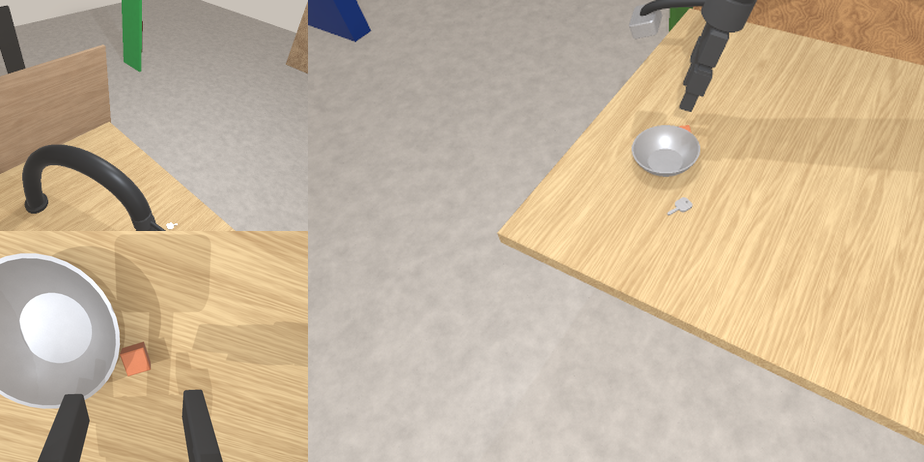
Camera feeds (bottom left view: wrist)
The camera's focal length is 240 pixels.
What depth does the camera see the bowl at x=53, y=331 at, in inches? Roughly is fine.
Looks like 8 inches.
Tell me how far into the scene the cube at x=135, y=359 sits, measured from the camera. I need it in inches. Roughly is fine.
Around 8 inches.
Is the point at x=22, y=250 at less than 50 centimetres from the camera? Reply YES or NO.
YES
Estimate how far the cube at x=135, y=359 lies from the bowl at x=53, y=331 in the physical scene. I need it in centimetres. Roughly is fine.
Approximately 7 centimetres.
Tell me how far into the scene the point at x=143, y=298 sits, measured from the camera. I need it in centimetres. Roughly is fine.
About 20 centimetres.
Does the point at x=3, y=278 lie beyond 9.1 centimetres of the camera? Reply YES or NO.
YES
